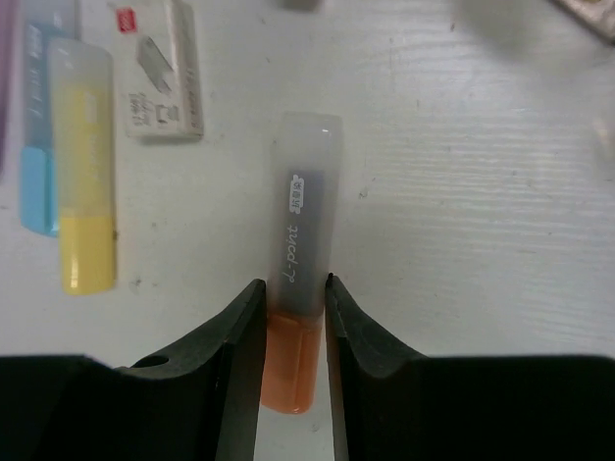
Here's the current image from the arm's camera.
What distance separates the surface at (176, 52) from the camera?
15.6 cm

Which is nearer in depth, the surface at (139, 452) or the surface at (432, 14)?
The surface at (139, 452)

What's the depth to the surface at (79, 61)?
16.9 cm

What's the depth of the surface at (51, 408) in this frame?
3.2 cm

